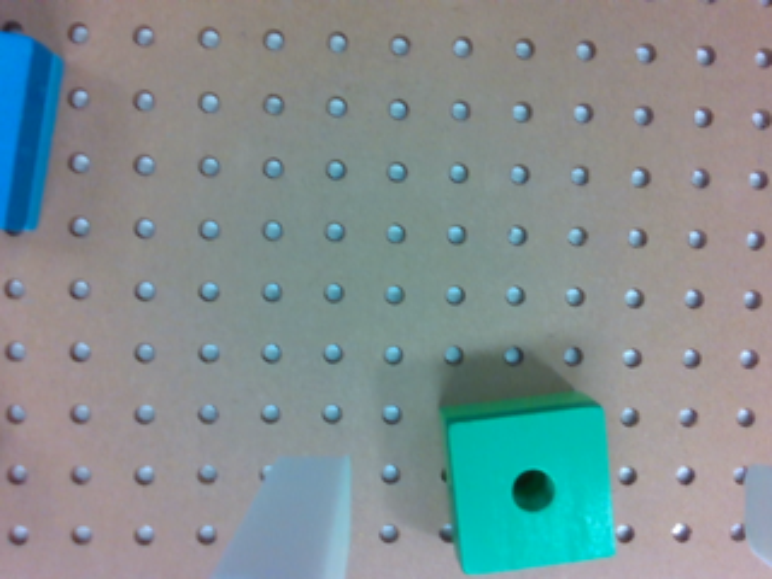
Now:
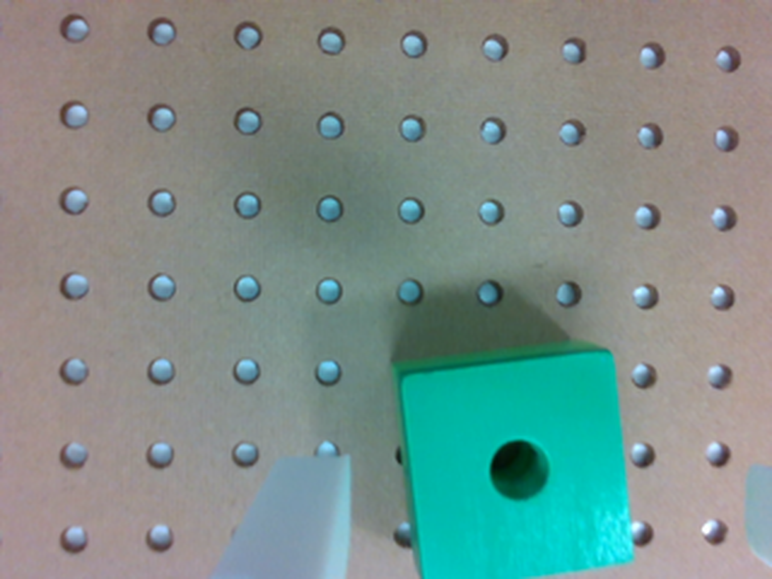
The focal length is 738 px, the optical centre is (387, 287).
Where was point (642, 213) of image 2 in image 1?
[631, 294]
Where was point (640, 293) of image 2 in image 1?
[628, 354]
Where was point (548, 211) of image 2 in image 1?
[558, 294]
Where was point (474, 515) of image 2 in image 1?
[500, 525]
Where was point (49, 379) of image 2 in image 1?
[190, 420]
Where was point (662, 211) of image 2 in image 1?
[646, 294]
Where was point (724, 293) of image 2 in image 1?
[693, 354]
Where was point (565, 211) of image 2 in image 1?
[571, 294]
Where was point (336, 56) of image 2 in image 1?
[400, 184]
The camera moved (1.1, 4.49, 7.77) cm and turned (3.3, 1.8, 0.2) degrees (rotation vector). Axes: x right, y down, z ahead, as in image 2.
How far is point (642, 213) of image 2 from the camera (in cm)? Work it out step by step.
Match in image 1: (631, 294)
Lens distortion: small
Corrected for the turn = (631, 294) rotated by (-3.3, -1.8, -0.2) degrees = (606, 335)
Disparity in y = 335 − 213 = 122 px
Pixels from centre = 335 − 287 = 48 px
Depth = (focal length × move down − pixels from centre × move ahead) ÷ disparity = (738 × 4.49 − 48 × 7.77) ÷ 122 = (3313.62 − 372.96) ÷ 122 = 2940.66 ÷ 122 = 24.1 cm
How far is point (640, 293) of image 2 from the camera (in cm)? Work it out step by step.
Match in image 1: (628, 354)
Lens distortion: small
Corrected for the turn = (628, 354) rotated by (-3.3, -1.8, -0.2) degrees = (604, 395)
Disparity in y = 395 − 293 = 102 px
Pixels from centre = 395 − 287 = 108 px
Depth = (focal length × move down − pixels from centre × move ahead) ÷ disparity = (738 × 4.49 − 108 × 7.77) ÷ 102 = (3313.62 − 839.16) ÷ 102 = 2474.46 ÷ 102 = 24.3 cm
